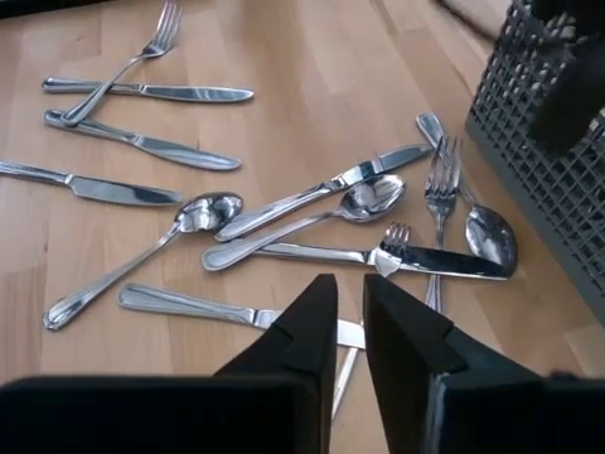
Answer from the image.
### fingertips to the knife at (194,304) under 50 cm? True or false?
True

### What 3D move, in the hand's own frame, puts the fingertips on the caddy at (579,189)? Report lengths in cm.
Go 17.7 cm to the right, 2.2 cm down and 18.3 cm forward.

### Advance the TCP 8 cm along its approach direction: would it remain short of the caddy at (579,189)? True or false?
True

